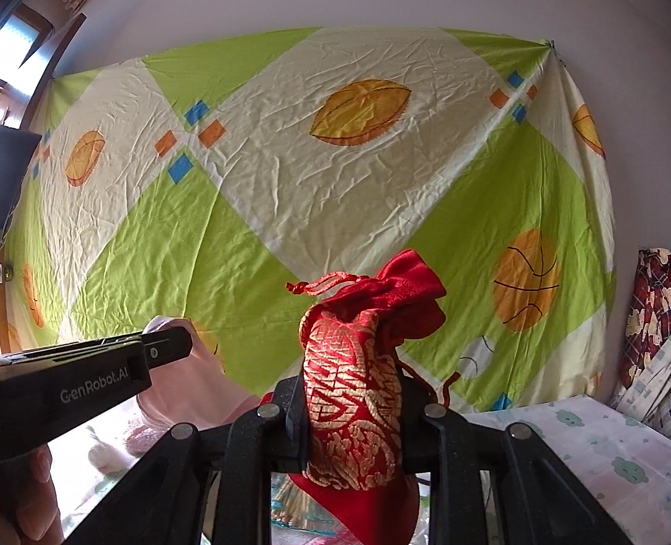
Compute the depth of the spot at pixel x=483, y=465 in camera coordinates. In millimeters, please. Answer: 61 millimeters
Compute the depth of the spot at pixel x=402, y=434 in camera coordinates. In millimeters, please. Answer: 75 millimeters
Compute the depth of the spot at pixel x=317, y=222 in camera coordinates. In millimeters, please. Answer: 382 millimeters
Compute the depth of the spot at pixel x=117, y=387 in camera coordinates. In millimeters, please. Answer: 67 millimeters
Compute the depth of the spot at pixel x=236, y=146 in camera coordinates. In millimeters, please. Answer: 382 millimeters
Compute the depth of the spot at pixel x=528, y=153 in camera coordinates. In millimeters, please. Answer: 380 millimeters
